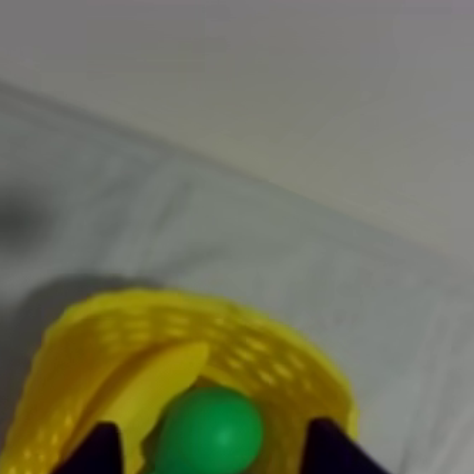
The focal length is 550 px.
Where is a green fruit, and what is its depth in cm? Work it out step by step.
Location: (212, 426)
Opposite edges: (158, 438), (262, 434)
Apparent size = sqrt((262 - 158)^2 + (438 - 434)^2) = 104 px
Real size: about 7.0 cm
Depth = focal length * real size / apparent size = 550 * 7.0 / 104 = 37.0 cm
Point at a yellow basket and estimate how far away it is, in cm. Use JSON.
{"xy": [265, 363], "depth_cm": 35.5}
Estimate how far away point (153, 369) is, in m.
0.356
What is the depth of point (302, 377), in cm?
34.3
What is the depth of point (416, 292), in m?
0.476
